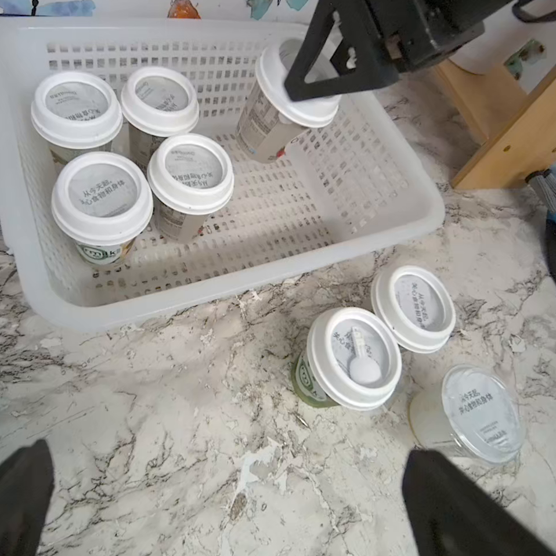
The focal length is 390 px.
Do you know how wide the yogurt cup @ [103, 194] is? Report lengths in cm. about 6.6 centimeters
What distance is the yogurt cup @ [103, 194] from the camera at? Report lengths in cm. about 27.7 centimeters
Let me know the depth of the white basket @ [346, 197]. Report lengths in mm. about 409 millimeters
